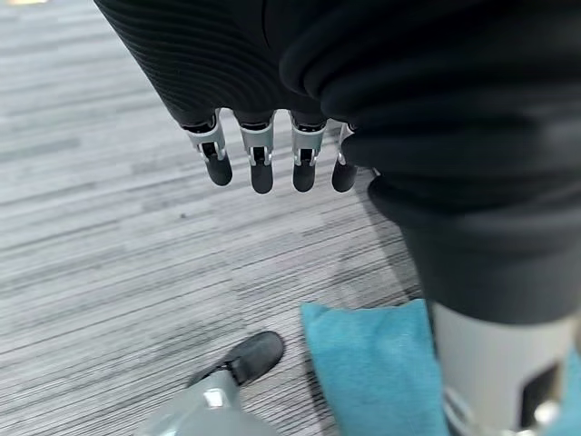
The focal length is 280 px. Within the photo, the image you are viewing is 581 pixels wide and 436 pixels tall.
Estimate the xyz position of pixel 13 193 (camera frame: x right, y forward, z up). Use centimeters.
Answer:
(-66.9, 66.7, 9.7)

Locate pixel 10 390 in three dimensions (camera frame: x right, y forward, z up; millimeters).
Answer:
(-534, 520, -291)

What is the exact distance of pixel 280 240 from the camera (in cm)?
66.9

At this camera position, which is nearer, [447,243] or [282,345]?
[447,243]

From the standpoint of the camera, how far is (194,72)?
9.0 centimetres

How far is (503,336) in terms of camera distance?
0.063 meters

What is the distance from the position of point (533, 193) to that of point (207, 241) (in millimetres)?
653

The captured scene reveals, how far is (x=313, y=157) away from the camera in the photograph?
0.183 m

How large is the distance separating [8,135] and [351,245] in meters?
0.923

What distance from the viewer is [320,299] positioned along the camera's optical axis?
0.622 metres

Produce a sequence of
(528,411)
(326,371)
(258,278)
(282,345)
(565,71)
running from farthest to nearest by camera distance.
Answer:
(258,278) > (282,345) > (326,371) > (528,411) > (565,71)

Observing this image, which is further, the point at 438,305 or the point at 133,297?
the point at 133,297

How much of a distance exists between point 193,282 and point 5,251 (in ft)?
1.362

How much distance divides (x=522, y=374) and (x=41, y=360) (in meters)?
0.753

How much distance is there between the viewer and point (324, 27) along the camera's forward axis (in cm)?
5.5

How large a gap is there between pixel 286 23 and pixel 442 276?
0.066 m

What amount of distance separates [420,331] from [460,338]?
391mm

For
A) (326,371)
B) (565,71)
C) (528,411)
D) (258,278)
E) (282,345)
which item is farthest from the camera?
(258,278)

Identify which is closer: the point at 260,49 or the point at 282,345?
the point at 260,49

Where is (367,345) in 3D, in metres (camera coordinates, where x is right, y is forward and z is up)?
(0.113, 0.456, -0.178)

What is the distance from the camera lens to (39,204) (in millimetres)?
661

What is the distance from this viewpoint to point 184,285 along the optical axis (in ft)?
2.010

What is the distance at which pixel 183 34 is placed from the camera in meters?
0.078
